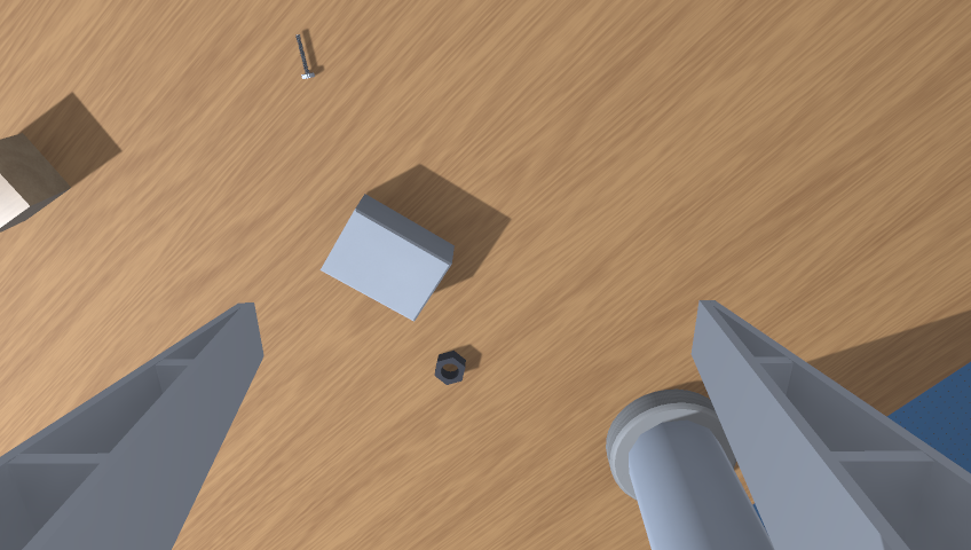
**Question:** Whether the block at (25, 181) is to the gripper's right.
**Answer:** no

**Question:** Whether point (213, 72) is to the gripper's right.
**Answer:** no

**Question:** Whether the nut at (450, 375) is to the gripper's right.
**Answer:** no

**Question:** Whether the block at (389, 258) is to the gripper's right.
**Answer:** no

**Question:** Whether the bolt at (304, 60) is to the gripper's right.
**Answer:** no

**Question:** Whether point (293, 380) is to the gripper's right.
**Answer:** no

